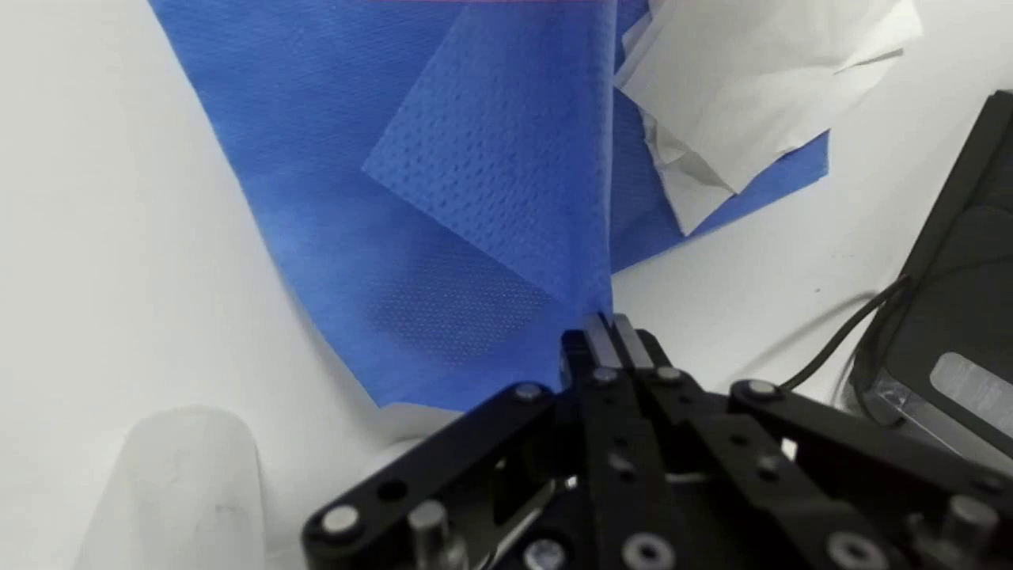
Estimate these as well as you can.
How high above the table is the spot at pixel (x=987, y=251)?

54 millimeters

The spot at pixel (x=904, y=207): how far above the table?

0 millimeters

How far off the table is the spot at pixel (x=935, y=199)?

0 millimeters

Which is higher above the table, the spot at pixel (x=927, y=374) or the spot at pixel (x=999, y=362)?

The spot at pixel (x=999, y=362)

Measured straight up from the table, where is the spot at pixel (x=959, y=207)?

19 millimeters

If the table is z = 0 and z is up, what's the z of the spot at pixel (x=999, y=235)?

55 millimeters

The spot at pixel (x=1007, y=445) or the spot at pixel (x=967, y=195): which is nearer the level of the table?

The spot at pixel (x=967, y=195)

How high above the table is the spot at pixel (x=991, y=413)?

118 millimeters

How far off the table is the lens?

284 millimeters

